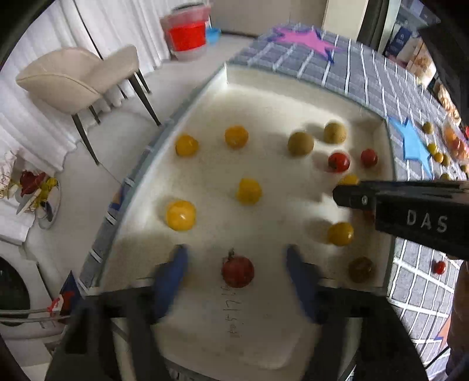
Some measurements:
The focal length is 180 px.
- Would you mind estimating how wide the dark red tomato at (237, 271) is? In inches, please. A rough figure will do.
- Approx. 1 in
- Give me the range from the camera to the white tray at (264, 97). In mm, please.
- Approx. 193 mm
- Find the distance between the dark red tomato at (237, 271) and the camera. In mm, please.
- Approx. 111 mm
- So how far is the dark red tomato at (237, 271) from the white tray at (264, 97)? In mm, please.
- Approx. 193 mm
